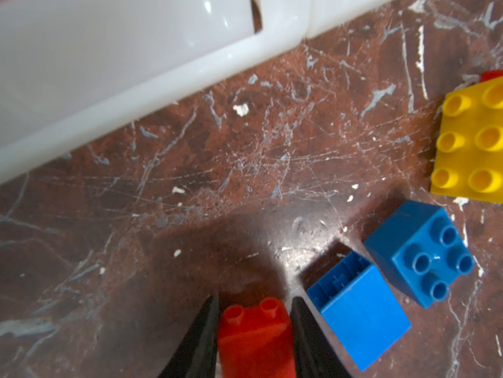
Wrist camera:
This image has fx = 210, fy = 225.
Explaining to a person looking back at the camera: is the red lego located at (256, 329) on their right or left relative to the yellow brick located at (499, 133)? Right.
Counting pixel rows from the top of the image, which of the blue plastic brick located at (352, 297) or the yellow brick located at (499, 133) has the higher row index? The blue plastic brick.
If the robot shifts sideways to the camera's left, does it go away from or toward the yellow brick located at (499, 133)? Away from.
To make the blue plastic brick located at (352, 297)'s bounding box enclose the red lego located at (256, 329) as well, do you extend it on the left or right side? Left.
